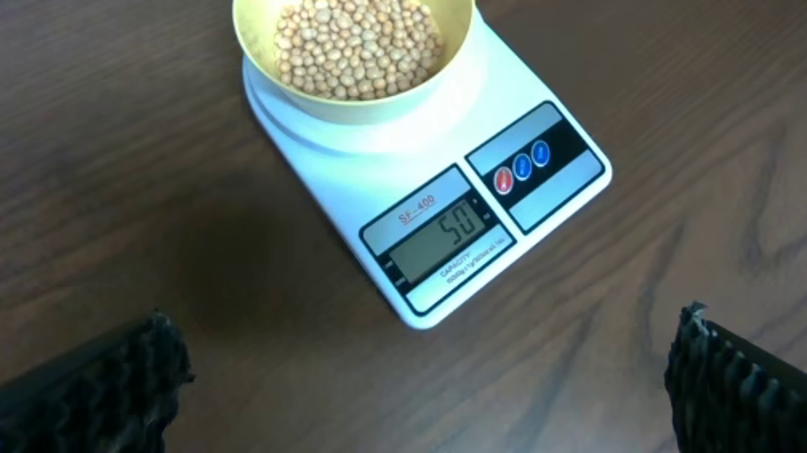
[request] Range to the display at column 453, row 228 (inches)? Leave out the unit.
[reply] 11.0
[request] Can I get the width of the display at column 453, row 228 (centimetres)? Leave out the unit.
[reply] 2.0
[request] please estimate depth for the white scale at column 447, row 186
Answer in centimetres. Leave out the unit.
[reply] 28.6
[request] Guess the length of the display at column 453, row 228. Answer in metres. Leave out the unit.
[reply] 0.051
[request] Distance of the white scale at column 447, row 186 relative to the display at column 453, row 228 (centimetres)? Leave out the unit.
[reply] 2.3
